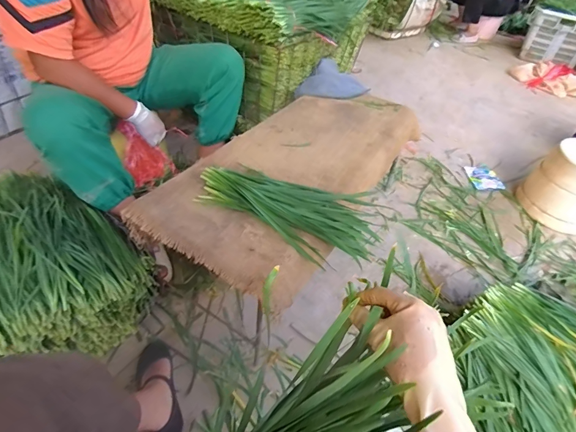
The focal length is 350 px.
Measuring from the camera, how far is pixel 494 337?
2.708ft

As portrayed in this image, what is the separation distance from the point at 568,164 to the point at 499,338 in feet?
2.592

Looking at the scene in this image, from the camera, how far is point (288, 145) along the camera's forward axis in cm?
97.4

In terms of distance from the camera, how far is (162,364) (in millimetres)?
806

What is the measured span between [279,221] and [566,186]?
1.138 metres

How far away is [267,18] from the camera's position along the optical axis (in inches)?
40.03

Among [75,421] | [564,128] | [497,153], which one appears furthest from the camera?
[564,128]

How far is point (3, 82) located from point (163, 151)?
0.692m

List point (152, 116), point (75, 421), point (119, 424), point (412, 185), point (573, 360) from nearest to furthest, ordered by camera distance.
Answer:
1. point (75, 421)
2. point (119, 424)
3. point (573, 360)
4. point (152, 116)
5. point (412, 185)

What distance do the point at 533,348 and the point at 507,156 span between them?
1106 mm

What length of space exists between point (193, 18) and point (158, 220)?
80.3 cm

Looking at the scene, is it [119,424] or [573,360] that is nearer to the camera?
[119,424]

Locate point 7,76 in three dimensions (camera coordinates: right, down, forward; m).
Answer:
(-1.031, -0.514, 1.359)

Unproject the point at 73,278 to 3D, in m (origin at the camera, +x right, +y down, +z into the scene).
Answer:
(-0.442, 0.129, 0.754)

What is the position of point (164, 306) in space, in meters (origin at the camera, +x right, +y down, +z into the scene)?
(-0.336, 0.247, 0.987)

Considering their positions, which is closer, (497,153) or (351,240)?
(351,240)

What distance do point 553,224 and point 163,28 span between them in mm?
1673

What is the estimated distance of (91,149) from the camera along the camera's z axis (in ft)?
2.768

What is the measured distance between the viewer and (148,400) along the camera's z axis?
0.702 metres

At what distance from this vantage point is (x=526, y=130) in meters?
1.839

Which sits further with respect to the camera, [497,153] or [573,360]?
[497,153]

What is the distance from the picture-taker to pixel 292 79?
3.979ft

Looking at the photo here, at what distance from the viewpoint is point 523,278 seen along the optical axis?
1.106m
